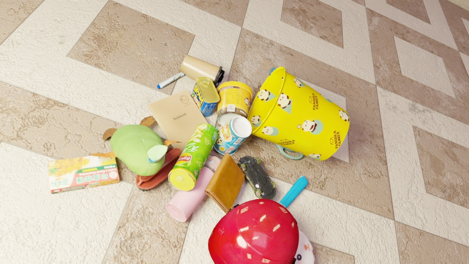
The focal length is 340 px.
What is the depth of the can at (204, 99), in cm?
107.3
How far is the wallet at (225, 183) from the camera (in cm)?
92.1
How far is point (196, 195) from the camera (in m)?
0.874
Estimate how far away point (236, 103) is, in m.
1.023
